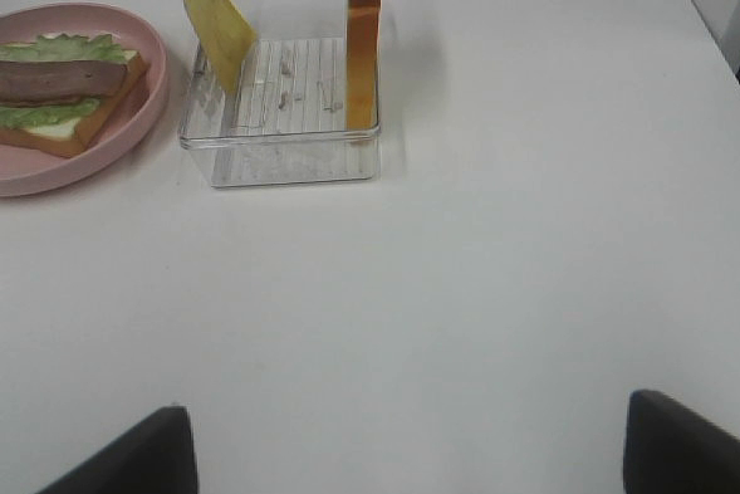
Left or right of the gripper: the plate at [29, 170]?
Left
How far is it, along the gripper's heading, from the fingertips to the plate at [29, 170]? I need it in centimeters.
35.3 cm
